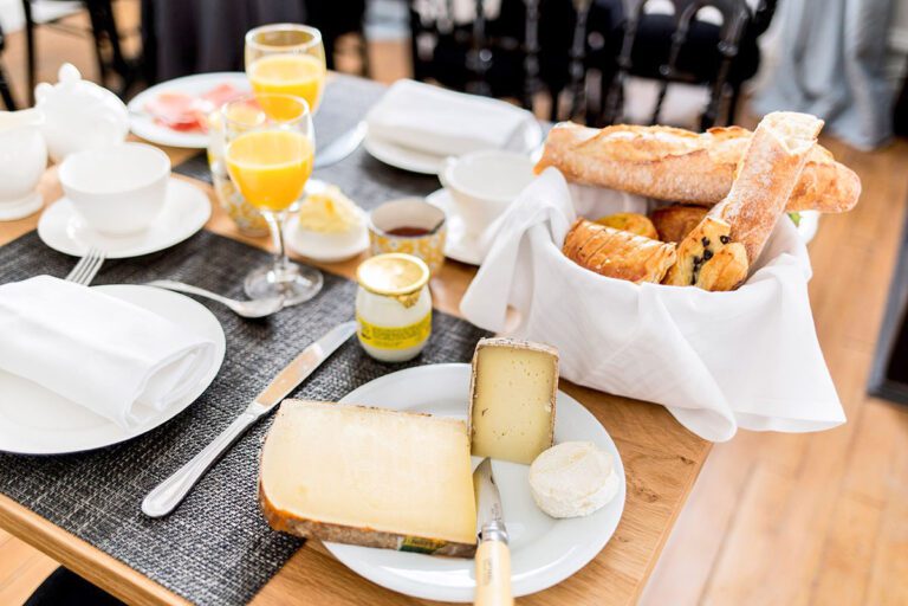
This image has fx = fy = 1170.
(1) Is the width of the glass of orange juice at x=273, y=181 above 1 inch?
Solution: yes
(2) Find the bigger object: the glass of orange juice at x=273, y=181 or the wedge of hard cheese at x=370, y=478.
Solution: glass of orange juice
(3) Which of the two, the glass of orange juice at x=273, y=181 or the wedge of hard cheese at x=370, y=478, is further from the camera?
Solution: glass of orange juice
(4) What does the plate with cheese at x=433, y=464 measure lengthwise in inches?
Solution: 9.9
